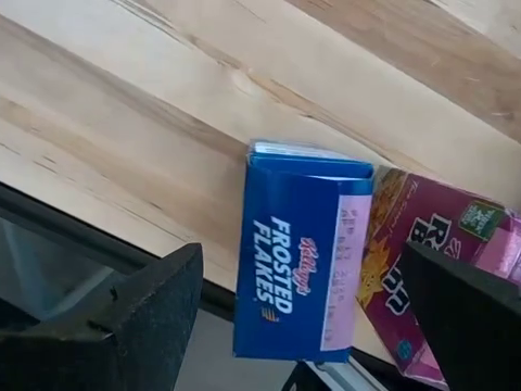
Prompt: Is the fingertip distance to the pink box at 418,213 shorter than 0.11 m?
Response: yep

